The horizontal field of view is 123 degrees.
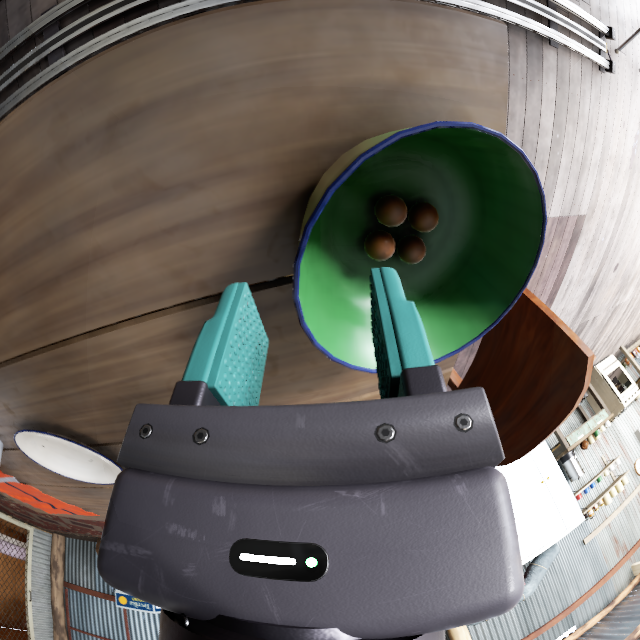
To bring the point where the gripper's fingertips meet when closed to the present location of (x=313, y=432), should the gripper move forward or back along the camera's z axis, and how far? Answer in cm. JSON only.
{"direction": "back", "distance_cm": 6.9}

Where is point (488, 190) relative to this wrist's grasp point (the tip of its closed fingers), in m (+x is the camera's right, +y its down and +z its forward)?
(0.136, -0.097, 0.062)

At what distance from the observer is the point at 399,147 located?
0.590 ft

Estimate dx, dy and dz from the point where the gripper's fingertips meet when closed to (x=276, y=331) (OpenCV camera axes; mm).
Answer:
(-39, 16, 155)

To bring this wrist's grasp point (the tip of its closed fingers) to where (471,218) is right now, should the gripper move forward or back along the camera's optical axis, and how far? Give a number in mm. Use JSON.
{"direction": "forward", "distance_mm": 95}

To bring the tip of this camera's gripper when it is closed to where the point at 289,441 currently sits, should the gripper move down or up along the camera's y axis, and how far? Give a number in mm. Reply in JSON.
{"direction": "down", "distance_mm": 32}

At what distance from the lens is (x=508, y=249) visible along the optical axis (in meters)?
0.21

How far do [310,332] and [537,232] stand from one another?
181mm

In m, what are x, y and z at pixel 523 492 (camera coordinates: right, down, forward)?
(2.251, 1.908, 2.359)

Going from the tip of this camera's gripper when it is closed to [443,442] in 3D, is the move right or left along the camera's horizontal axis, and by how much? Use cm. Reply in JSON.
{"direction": "right", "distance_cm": 2.9}

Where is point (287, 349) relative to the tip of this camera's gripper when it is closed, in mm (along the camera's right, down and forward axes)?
(-31, 36, 176)

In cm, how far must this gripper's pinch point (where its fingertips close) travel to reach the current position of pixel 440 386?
7.2

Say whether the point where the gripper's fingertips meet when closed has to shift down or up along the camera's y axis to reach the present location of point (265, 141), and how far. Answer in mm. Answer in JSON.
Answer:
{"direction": "up", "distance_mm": 113}

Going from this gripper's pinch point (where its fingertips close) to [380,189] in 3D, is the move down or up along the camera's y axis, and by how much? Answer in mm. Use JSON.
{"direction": "up", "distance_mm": 94}

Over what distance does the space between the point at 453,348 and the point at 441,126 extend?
0.597 ft

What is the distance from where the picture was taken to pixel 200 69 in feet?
0.41

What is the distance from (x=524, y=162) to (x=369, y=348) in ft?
0.59

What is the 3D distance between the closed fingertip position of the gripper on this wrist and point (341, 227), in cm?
11.7

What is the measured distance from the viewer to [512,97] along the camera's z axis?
0.75 m

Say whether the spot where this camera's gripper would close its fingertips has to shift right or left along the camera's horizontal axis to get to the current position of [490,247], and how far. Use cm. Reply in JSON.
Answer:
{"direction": "right", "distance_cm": 15.0}
